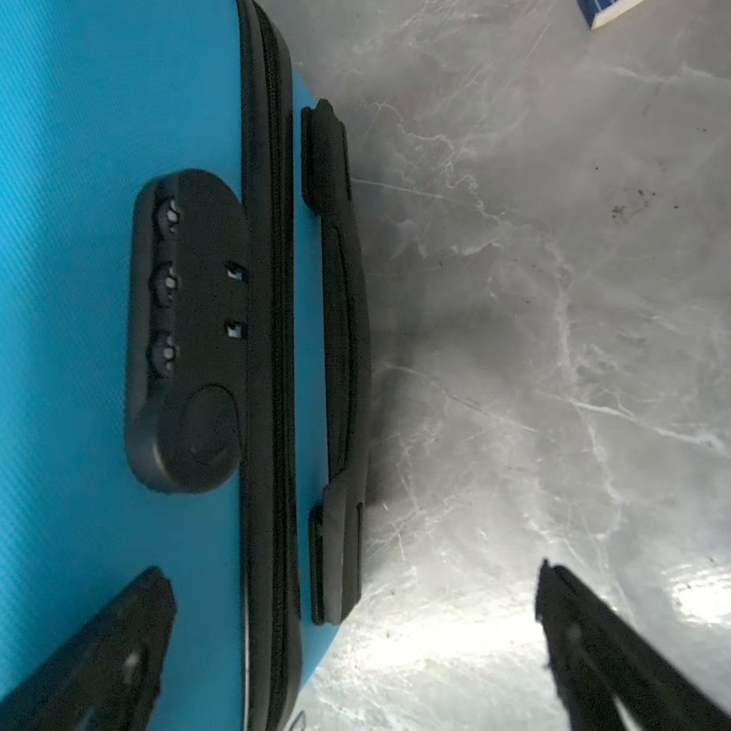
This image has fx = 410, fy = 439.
### left/right distance from the fingertips to the black carry handle @ (335,519)
Give it in mm. A rough figure will do. Answer in JSON. Positive means left.
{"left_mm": 3}

### How deep is the black carry handle @ (335,519) relative to the fingertips, in the gripper's pointing direction (mm)? A rough figure will do. Answer in JSON.
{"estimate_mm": 47}

